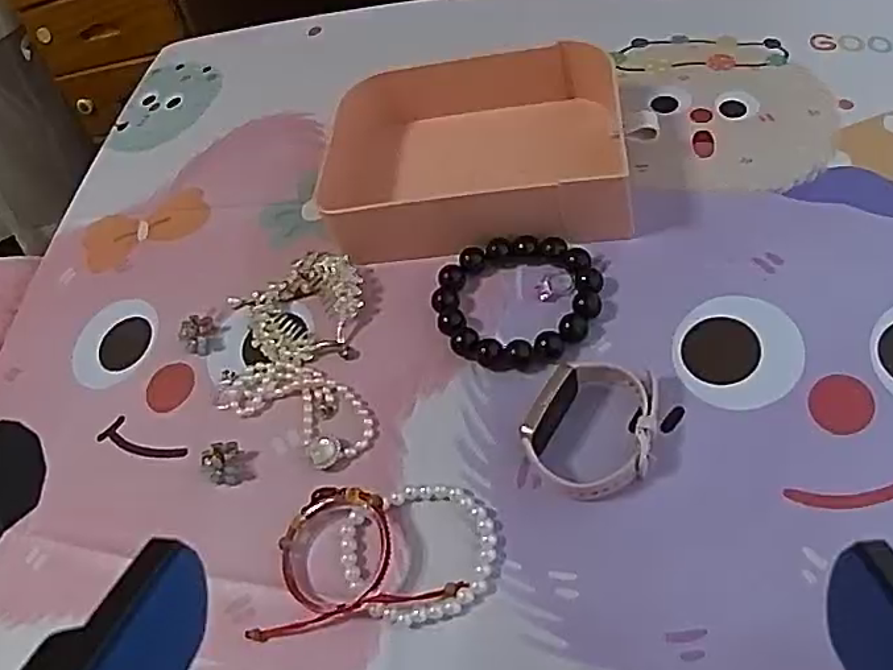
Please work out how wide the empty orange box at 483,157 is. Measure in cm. roughly 18.7 cm
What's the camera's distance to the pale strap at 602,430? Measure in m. roughly 0.381 m
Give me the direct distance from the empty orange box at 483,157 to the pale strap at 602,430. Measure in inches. roughly 8.2 in
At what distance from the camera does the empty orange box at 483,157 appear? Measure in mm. roughly 504 mm
